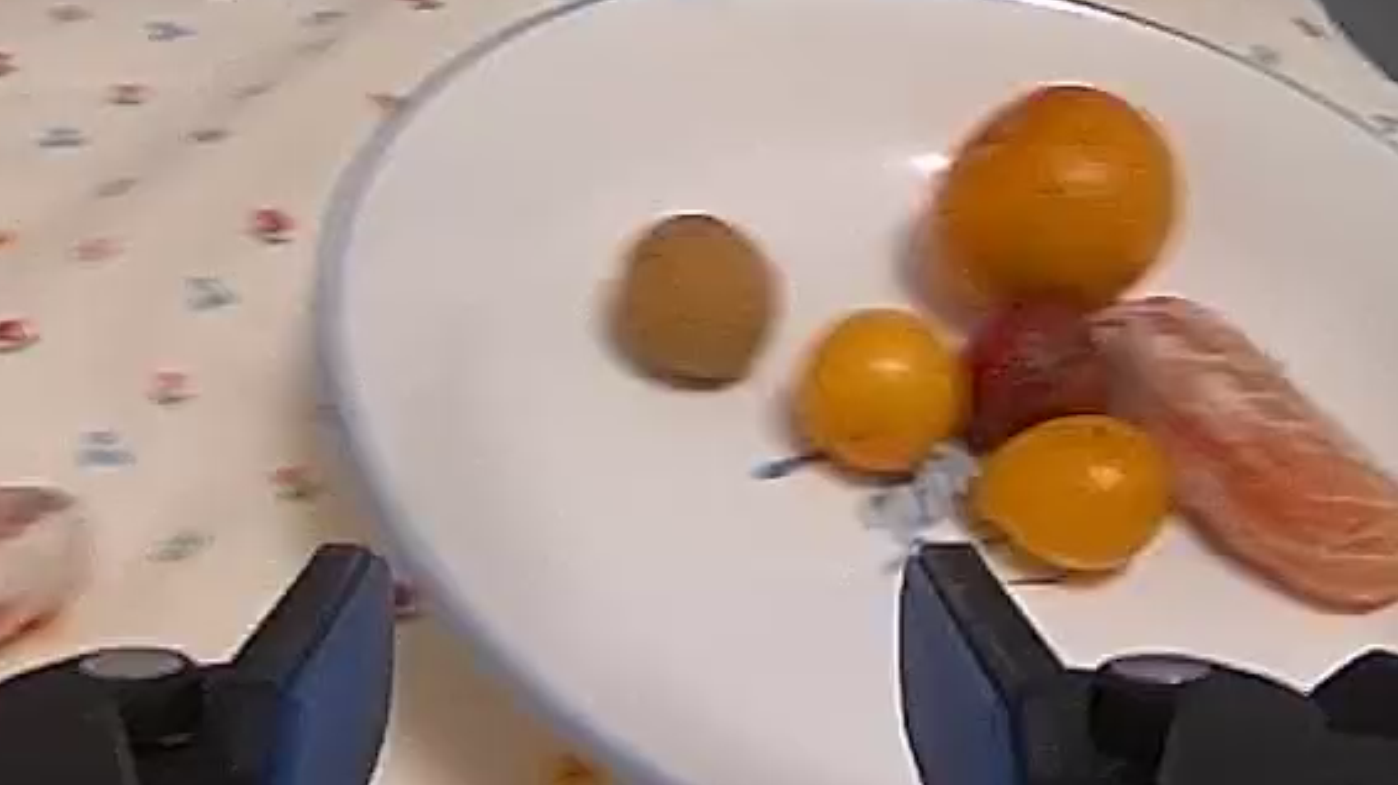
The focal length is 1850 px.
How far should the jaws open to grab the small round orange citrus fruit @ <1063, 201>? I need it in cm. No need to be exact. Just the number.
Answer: 4
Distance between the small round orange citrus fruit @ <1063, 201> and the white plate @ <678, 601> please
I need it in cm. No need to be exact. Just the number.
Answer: 9
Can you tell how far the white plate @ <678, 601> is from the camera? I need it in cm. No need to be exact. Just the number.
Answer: 26
